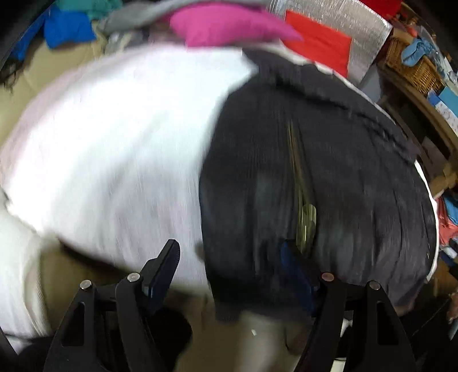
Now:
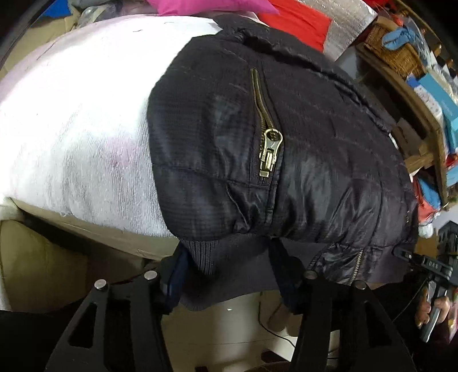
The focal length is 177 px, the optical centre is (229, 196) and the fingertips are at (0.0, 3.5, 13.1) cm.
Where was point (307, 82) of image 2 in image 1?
[337, 130]
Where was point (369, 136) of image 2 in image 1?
[394, 178]
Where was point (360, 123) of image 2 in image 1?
[387, 166]
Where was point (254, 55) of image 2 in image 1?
[288, 104]
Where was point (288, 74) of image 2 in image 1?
[321, 124]
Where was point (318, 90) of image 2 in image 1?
[348, 137]
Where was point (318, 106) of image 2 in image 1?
[349, 158]
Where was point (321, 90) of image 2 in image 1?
[350, 136]
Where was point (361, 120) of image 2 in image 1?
[388, 160]
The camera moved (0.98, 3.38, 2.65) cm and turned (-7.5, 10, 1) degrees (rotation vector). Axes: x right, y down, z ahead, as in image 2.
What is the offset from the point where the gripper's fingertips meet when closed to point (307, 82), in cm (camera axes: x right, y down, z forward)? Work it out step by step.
In image 1: (337, 130)
Lens distortion: too large to triangulate
Depth by eye ≈ 17.5 cm
Right of the camera ≈ 9.9 cm
Down from the camera ≈ -14.5 cm
Offset = (right, down, depth) − fingertips = (9.9, -14.5, 17.5) − (0.0, 3.5, 13.1) = (9.9, -18.0, 4.4) cm
Between the fingers? no
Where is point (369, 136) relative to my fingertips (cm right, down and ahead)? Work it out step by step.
In image 1: (394, 178)
Lens distortion: too large to triangulate
Depth by eye ≈ 17.5 cm
Right of the camera ≈ 19.3 cm
Down from the camera ≈ -8.2 cm
Offset = (right, down, depth) − fingertips = (19.3, -8.2, 17.5) − (0.0, 3.5, 13.1) = (19.3, -11.7, 4.4) cm
Between the fingers? no
